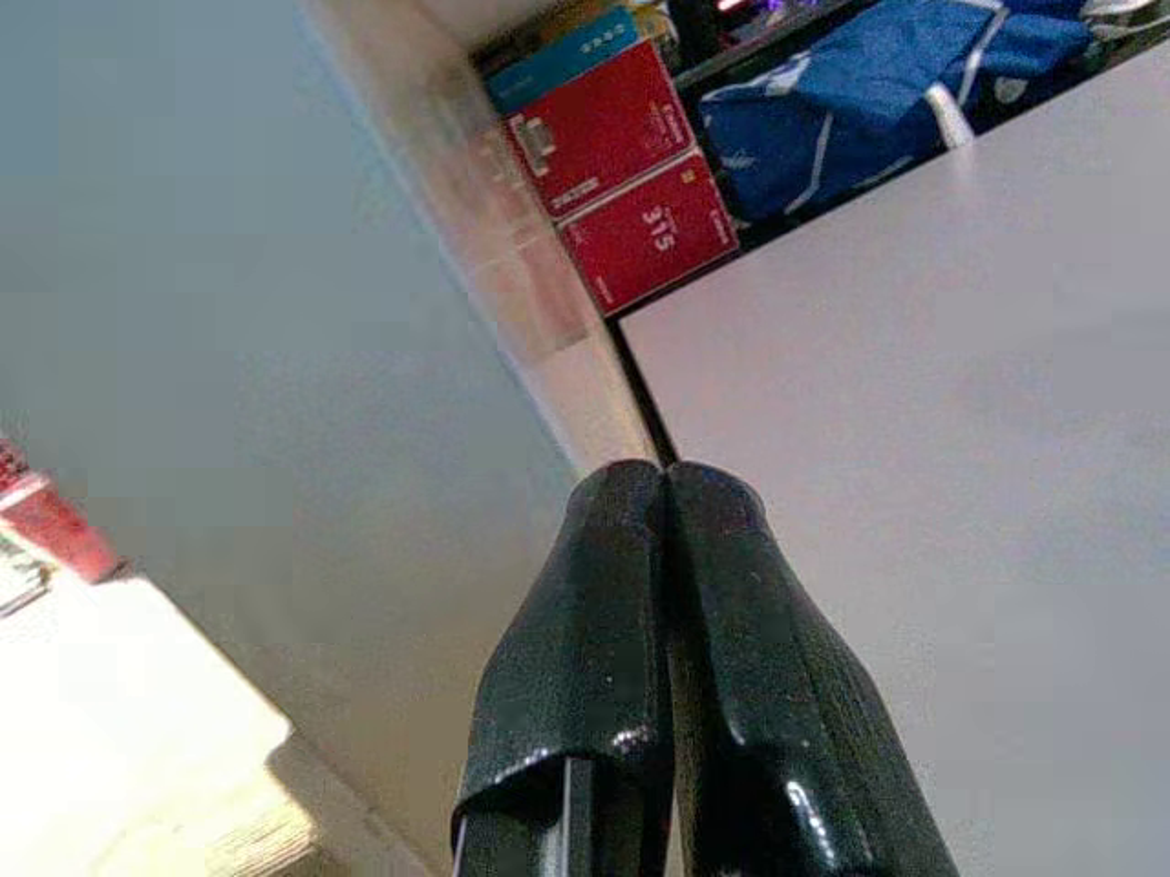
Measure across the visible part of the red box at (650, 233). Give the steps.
True size ≈ 14.9 cm
Edge pixels: (580, 270), (718, 199)
Apparent size = √((718 − 580)² + (270 − 199)²) = 155 px
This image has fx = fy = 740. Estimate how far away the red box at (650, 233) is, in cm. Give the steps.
Depth = focal length × true size ÷ apparent size = 740 × 14.9 ÷ 155 = 71.1 cm
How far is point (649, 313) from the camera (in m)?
0.672
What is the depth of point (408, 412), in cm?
13.1
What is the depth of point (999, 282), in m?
0.436
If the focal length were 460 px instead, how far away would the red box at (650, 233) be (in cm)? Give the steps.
Depth = focal length × true size ÷ apparent size = 460 × 14.9 ÷ 155 = 44.2 cm
